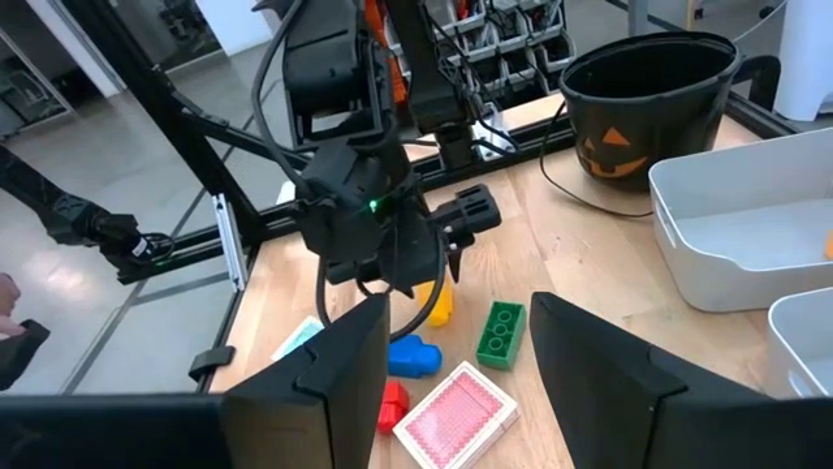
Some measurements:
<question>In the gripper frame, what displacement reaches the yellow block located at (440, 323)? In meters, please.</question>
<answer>0.012 meters to the right; 0.188 meters down; 0.294 meters forward.</answer>
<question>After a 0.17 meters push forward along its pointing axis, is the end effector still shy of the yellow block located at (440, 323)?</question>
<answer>Yes.</answer>
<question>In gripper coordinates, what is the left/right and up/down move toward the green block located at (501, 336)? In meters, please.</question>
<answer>0.068 meters to the right; 0.173 meters down.</answer>
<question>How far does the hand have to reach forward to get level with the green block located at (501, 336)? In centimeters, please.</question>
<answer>Approx. 24.5 centimeters.</answer>
